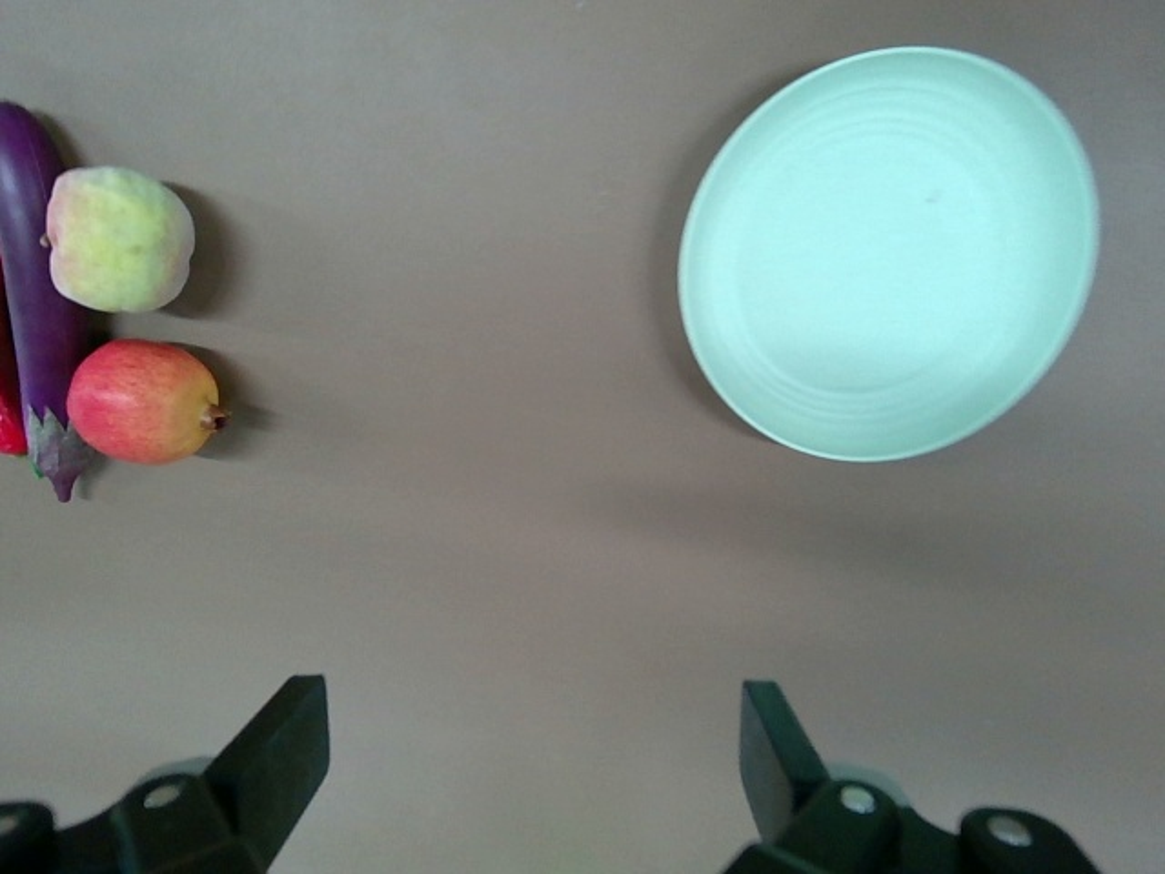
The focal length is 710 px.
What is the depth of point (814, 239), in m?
0.407
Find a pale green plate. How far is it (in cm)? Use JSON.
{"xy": [889, 252], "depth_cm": 40.7}
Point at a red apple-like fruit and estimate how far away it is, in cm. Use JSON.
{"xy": [144, 403], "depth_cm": 40.3}
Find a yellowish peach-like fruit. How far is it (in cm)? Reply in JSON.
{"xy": [119, 237], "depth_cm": 37.3}
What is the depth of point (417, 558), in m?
0.496
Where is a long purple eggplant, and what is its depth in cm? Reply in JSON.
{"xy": [39, 292], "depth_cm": 41.6}
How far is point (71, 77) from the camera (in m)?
0.410
